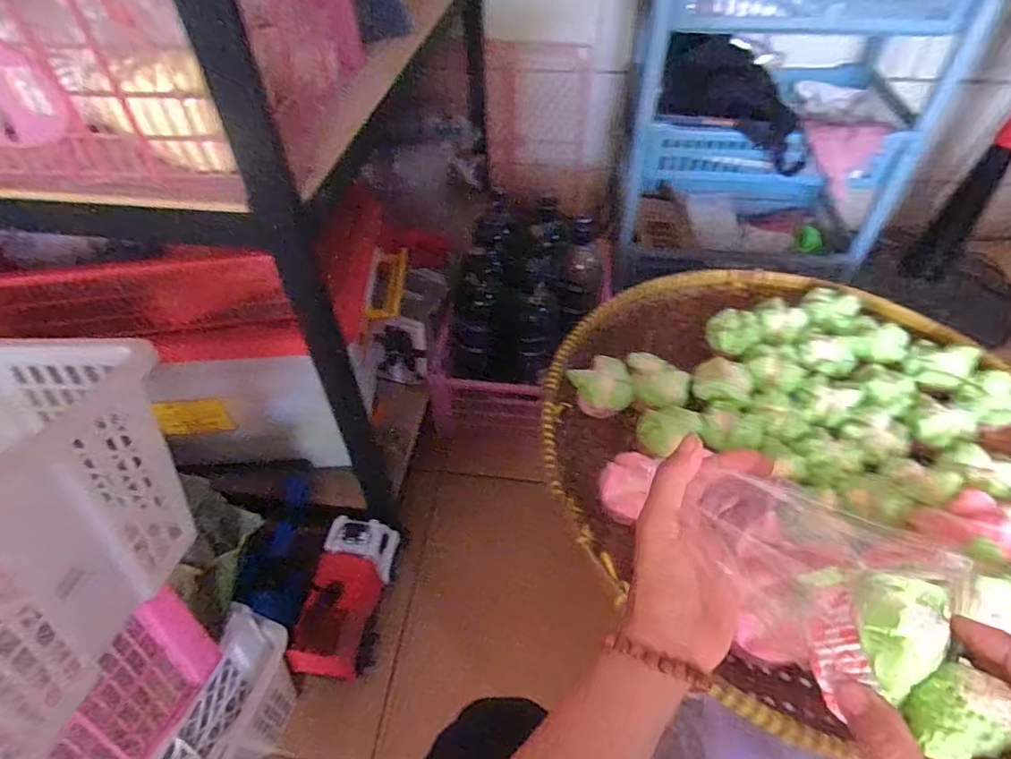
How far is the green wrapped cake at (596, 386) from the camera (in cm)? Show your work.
Opposite edges: (594, 356), (616, 414)
Physical size: about 8.0 cm
Apparent size = sqrt((616 - 594)^2 + (414 - 356)^2) = 62 px
Focal length: about 560 px
Distance = focal length * physical size / apparent size = 560 * 8.0 / 62 = 72.3 cm
